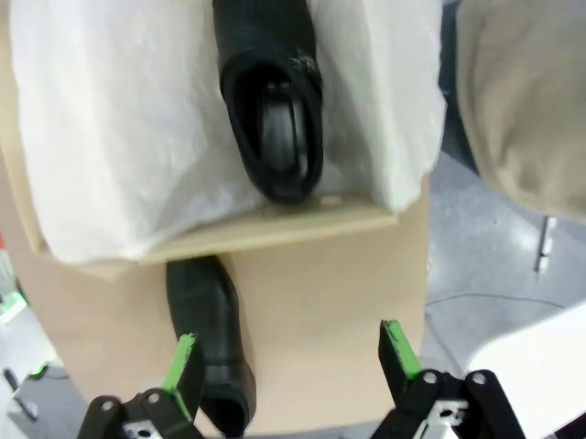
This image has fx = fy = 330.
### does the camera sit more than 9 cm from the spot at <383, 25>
yes

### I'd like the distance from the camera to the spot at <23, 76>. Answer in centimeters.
The spot at <23, 76> sits about 26.3 cm away.

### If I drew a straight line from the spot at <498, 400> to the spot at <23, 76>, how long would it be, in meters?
About 0.472 m apart.

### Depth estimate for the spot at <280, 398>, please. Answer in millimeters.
The camera is 472 mm from the spot at <280, 398>.

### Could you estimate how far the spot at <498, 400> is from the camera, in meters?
The camera is 0.076 m from the spot at <498, 400>.

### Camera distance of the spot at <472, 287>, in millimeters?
Estimated at 1452 mm.

